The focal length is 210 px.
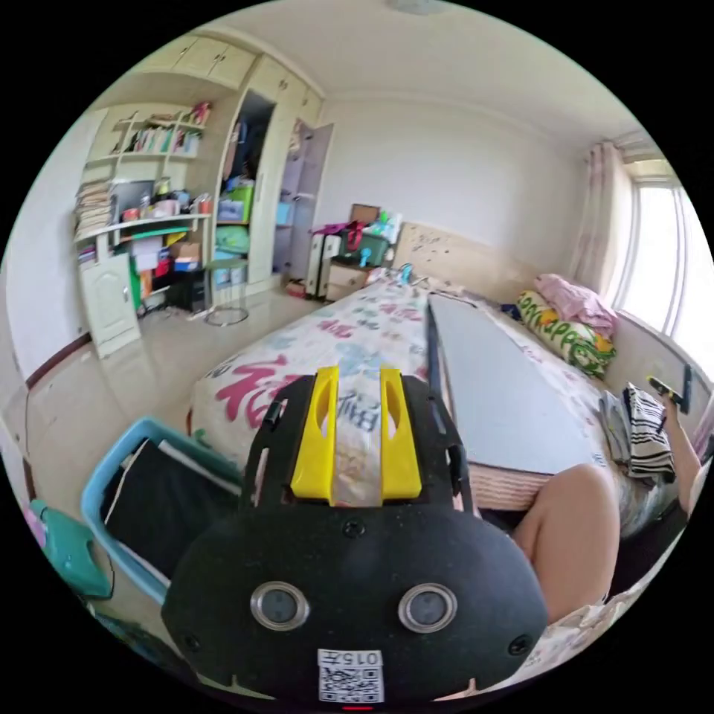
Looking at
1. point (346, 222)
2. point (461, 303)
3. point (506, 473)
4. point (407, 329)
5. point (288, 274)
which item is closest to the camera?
point (506, 473)

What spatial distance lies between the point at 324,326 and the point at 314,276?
6.902 ft

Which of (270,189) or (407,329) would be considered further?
(270,189)

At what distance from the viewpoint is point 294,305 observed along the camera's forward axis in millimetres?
2510

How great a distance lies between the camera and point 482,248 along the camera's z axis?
2.191 meters

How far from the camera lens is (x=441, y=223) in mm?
2240

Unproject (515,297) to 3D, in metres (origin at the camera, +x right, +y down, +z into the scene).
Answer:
(2.068, -0.894, 2.267)

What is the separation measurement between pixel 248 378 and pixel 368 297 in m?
1.035

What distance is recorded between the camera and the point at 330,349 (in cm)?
62.9

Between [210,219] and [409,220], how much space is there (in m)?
2.398

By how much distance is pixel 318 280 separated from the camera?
8.392 feet

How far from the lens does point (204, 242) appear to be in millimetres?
1582

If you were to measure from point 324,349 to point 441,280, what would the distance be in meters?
2.192

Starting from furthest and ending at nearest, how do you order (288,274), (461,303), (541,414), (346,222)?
(288,274), (346,222), (461,303), (541,414)

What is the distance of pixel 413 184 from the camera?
2.103m

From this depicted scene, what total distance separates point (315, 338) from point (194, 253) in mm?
2135

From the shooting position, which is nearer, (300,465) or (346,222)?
(300,465)

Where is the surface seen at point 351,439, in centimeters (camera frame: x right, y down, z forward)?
(-1.9, 14.1, 37.4)

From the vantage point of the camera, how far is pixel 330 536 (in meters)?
0.043

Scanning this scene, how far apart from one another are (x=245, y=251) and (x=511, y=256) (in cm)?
345.4

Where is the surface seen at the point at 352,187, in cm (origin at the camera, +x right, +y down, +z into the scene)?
(-13.2, -250.1, 232.5)

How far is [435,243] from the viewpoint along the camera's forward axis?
235.5cm

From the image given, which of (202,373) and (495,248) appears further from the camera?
(495,248)
